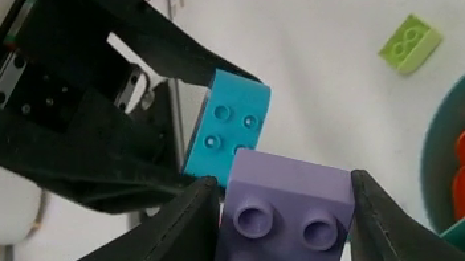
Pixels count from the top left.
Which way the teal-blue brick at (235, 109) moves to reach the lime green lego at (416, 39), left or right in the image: right.
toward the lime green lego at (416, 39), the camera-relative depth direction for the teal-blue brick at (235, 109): farther
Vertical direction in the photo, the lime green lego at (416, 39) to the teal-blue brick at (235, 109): down.
